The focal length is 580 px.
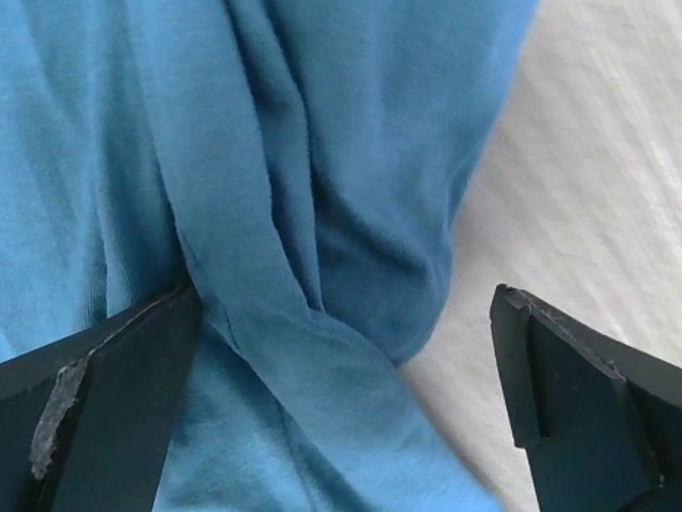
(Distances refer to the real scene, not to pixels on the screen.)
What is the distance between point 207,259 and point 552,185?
10.0cm

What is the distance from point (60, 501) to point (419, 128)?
0.104 meters

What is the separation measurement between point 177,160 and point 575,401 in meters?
0.094

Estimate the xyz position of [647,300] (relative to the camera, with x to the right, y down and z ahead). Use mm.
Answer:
(104, 15, 191)

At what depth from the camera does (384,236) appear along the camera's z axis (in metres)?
0.145

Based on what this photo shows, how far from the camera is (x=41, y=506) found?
0.083 meters

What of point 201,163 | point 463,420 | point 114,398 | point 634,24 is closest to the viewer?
point 114,398

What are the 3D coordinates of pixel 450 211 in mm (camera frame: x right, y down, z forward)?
(30, -12, 154)

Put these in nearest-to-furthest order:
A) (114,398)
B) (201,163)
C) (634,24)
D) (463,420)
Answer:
(114,398), (201,163), (634,24), (463,420)

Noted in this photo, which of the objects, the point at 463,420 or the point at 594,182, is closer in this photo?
the point at 594,182

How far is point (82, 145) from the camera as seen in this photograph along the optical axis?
0.132 m

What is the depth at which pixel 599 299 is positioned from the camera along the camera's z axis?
0.186 metres

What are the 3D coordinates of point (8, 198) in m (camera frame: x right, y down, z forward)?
(-0.079, -0.014, 0.136)

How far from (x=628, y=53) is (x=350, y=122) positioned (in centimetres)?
8.6

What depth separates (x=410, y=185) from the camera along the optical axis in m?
0.143

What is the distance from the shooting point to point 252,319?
14.3 cm

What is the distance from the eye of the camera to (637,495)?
79mm

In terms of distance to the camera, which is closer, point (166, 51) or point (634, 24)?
point (166, 51)

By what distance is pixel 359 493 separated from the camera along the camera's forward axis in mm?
172

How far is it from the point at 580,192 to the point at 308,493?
11.9cm

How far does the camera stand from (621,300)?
188mm

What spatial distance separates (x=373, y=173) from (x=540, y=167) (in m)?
0.056
